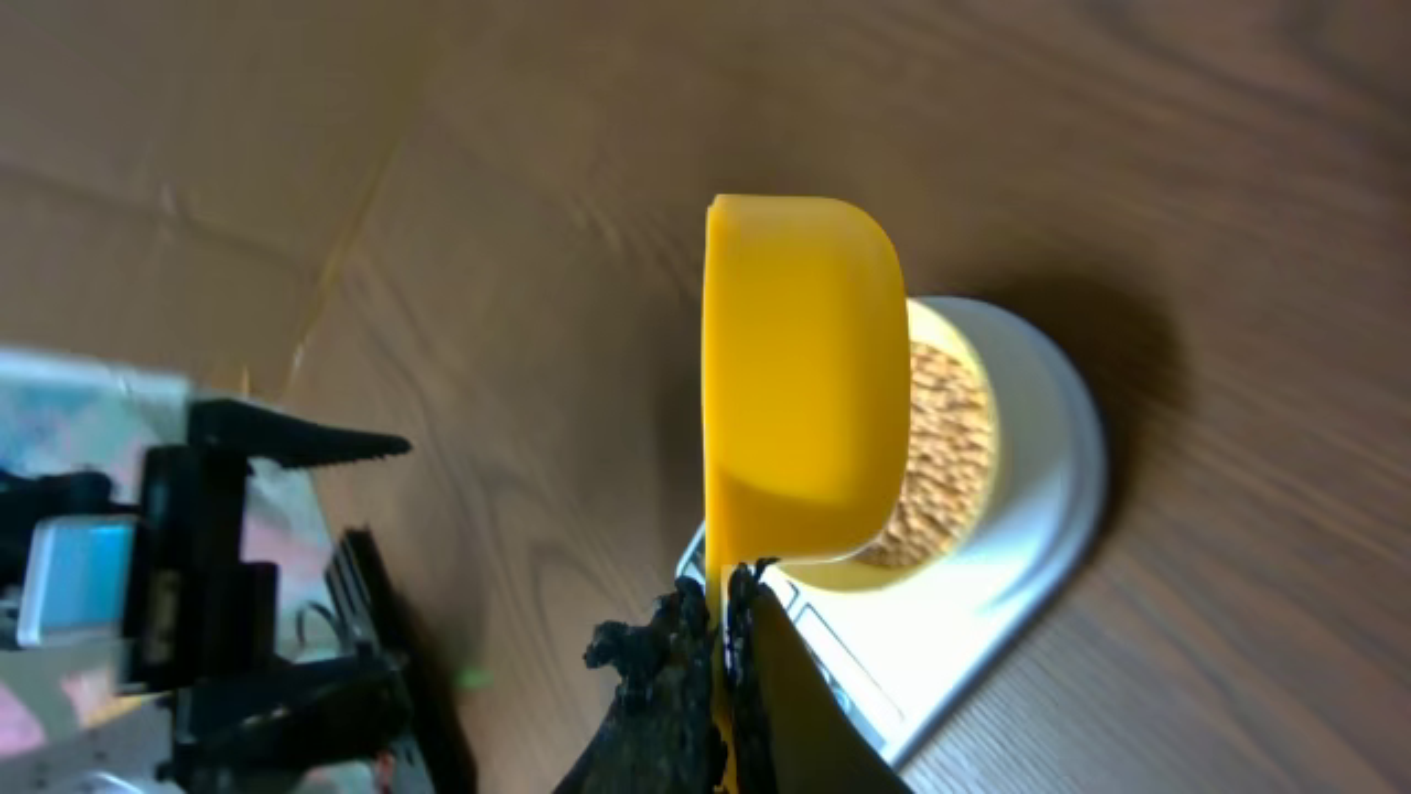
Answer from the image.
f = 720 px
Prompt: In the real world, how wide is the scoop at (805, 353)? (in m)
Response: 0.030 meters

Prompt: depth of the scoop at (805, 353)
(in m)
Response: 0.101 meters

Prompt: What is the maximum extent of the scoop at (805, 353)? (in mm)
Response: 56 millimeters

